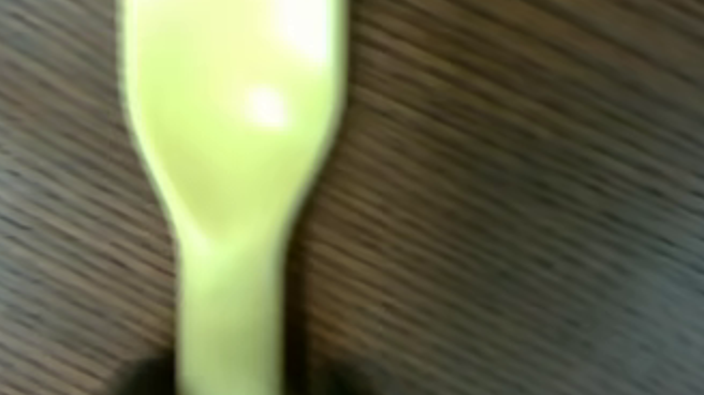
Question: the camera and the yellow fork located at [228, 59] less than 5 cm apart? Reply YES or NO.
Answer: NO

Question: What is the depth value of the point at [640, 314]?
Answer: about 10.3 cm

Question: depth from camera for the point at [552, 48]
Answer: about 9.0 cm

